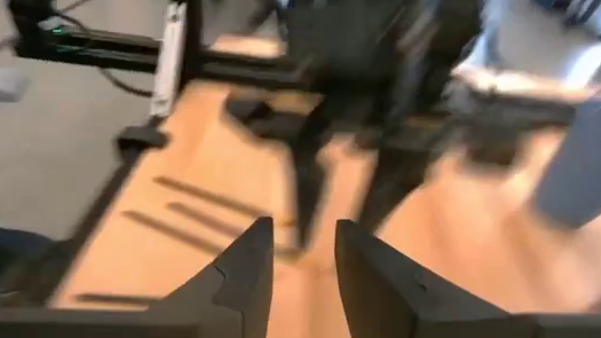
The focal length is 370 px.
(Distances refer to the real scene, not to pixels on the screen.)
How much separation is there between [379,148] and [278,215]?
18.3 centimetres

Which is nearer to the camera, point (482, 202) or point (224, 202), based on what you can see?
point (224, 202)

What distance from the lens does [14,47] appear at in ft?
1.764

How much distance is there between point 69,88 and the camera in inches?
80.53

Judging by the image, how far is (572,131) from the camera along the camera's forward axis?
383mm

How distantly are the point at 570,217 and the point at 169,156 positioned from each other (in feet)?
1.462

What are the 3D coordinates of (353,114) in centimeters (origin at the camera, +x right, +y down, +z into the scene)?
(3.0, -3.2, 22.2)

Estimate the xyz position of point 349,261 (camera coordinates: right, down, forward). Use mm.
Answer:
(12, 23, 91)

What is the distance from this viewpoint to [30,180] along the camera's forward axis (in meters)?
1.470

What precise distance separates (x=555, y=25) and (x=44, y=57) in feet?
15.937

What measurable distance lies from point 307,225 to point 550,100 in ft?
1.975

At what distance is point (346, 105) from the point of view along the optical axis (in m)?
0.222

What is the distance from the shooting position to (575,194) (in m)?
0.401

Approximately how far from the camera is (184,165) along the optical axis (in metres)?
0.408

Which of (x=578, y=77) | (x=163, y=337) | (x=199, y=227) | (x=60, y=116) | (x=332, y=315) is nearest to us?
(x=163, y=337)

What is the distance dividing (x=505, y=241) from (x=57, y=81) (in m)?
2.426

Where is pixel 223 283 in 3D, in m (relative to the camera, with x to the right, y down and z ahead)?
(-0.014, 0.021, 0.066)

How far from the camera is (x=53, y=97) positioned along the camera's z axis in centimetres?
195.5

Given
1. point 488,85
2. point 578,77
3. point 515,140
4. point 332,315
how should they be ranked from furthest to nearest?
1. point 578,77
2. point 488,85
3. point 332,315
4. point 515,140

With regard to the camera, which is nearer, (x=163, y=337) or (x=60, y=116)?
(x=163, y=337)

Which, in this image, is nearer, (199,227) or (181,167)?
(199,227)

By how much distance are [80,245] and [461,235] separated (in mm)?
365

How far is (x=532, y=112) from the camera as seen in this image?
591 millimetres
